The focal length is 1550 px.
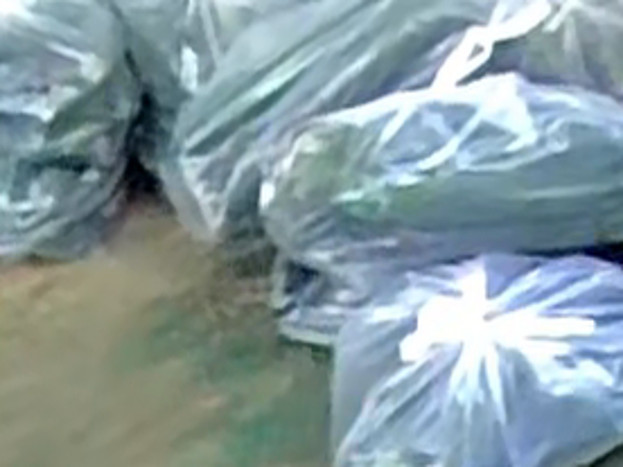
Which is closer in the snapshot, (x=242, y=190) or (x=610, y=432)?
(x=610, y=432)

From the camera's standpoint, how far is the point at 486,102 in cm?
123.9

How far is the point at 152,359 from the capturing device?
1309mm

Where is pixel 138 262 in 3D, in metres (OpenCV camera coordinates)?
(-0.157, 0.027, 1.412)

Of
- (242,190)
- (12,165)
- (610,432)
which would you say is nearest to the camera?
(610,432)

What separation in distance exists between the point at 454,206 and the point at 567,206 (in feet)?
0.408

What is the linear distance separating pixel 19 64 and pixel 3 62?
0.013 m

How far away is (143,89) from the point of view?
4.638 feet

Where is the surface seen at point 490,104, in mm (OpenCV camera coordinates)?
(143, -102, 1237)

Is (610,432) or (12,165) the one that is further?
(12,165)

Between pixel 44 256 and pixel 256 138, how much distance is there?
28.0cm

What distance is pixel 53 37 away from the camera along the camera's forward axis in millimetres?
1409

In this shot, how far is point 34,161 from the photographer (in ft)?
4.437

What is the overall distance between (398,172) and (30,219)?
377 millimetres

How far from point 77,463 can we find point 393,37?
1.464ft

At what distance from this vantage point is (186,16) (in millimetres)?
1403

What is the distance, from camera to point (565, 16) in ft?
5.173

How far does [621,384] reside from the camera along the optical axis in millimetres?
1113

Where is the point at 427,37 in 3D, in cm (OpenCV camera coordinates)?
(9.9, -16.8, 133.1)

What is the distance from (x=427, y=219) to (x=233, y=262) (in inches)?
10.74

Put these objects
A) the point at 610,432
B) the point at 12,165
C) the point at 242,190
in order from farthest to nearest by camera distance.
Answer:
the point at 12,165
the point at 242,190
the point at 610,432

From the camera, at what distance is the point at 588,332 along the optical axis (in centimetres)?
113.2
